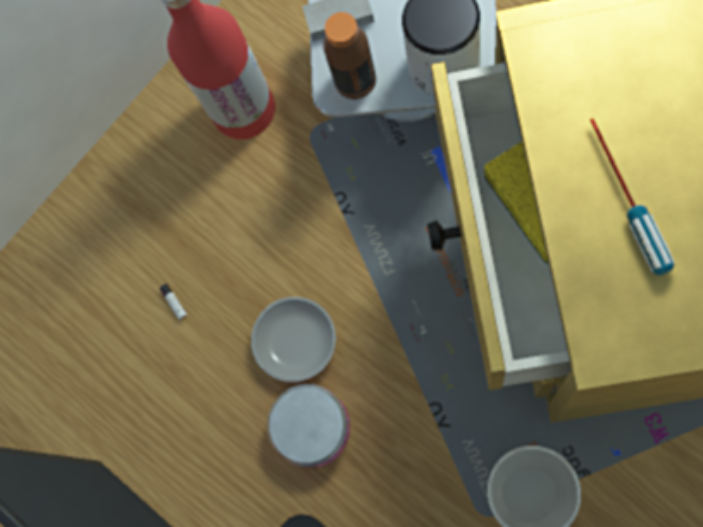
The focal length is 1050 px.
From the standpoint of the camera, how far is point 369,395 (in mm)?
1127

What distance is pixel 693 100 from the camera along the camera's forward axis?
0.85 metres

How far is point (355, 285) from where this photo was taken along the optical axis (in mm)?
1157

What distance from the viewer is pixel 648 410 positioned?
3.579 ft

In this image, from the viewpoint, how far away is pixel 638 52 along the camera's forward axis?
33.99 inches

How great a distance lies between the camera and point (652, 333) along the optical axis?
2.660 feet

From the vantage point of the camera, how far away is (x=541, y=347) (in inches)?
37.65

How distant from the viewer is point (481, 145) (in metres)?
1.01

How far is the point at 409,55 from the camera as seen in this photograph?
1.03 meters
